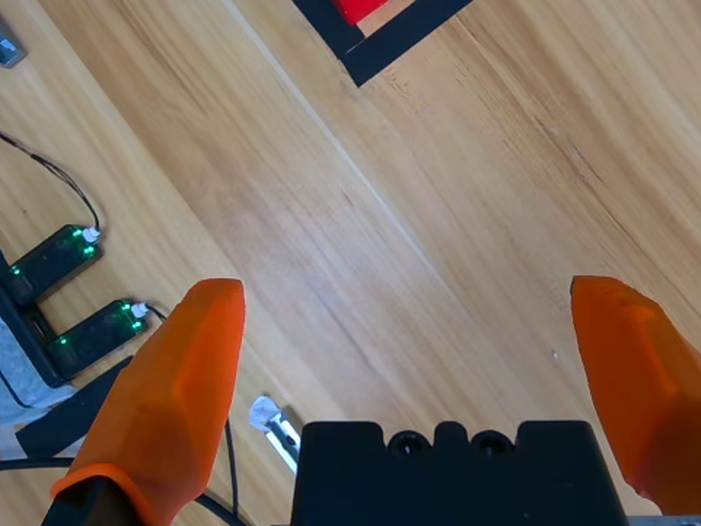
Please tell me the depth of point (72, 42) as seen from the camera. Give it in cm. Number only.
34.5
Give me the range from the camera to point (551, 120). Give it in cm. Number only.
31.0
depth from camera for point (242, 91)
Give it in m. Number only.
0.332
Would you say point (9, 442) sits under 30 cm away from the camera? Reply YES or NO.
NO.
